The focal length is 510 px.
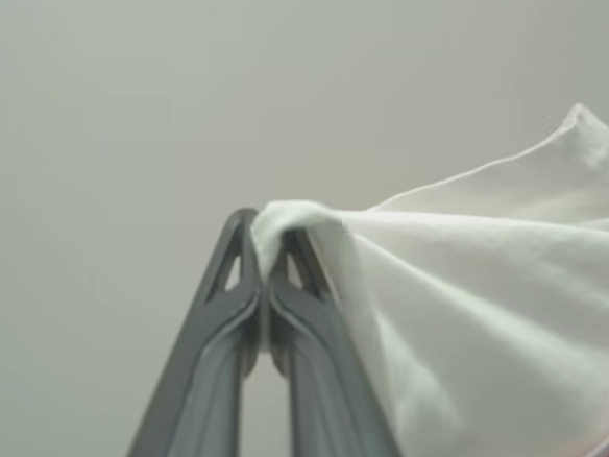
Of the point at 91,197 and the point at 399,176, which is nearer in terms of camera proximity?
the point at 91,197

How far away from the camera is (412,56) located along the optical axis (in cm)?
58.5

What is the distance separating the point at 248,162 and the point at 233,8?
16.7 centimetres

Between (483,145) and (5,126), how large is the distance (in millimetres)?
538

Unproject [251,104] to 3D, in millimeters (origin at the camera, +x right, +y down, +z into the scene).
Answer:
(-58, -137, 552)

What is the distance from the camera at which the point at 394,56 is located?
0.580 meters

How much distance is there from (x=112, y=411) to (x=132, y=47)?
16.24 inches

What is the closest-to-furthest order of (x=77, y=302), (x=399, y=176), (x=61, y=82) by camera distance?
1. (x=61, y=82)
2. (x=77, y=302)
3. (x=399, y=176)

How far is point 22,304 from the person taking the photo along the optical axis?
532 millimetres

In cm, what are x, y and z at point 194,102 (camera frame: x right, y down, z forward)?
(-12.0, -13.7, 53.6)

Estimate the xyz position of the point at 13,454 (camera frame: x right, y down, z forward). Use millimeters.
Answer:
(-334, 262, 561)

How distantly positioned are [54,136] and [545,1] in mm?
583

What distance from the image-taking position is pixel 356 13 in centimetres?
56.0

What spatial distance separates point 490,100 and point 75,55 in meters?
0.473

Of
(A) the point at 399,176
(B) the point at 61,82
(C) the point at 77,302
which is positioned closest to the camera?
(B) the point at 61,82

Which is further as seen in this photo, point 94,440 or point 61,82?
point 94,440

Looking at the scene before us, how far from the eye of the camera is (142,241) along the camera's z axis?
550mm

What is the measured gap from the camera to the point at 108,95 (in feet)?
1.681

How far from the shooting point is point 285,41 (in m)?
0.547

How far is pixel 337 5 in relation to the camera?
554mm

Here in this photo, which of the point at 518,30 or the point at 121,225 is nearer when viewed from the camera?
the point at 121,225

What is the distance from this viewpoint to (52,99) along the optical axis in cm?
49.8

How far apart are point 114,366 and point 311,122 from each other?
35.8 cm
